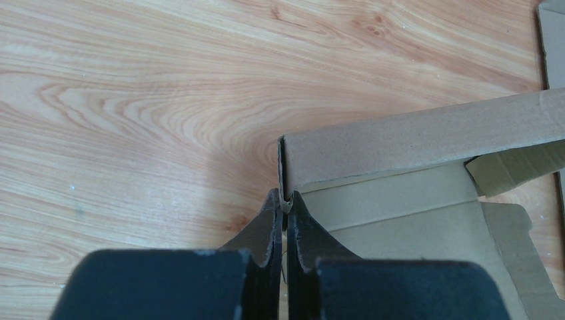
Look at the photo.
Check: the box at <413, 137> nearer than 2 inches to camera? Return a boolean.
False
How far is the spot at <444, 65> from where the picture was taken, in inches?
8.8 inches
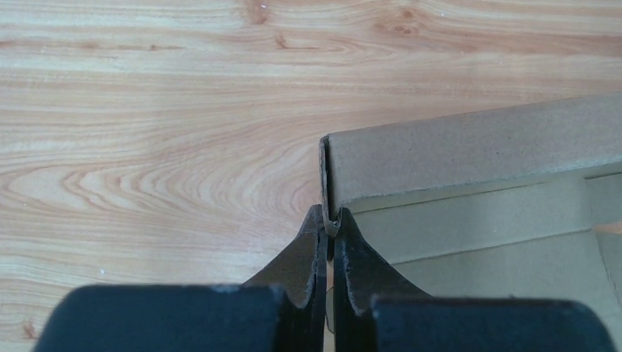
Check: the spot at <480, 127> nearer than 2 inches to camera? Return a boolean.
False
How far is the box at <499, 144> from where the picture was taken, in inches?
4.0 inches
